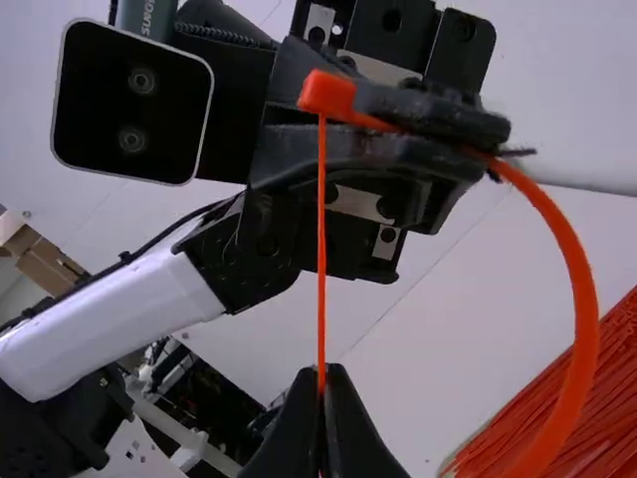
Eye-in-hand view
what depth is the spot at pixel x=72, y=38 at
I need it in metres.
Around 0.106 metres.
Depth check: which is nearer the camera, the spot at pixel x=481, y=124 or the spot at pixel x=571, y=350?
The spot at pixel x=481, y=124.
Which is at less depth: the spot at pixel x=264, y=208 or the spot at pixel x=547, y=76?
The spot at pixel x=264, y=208.
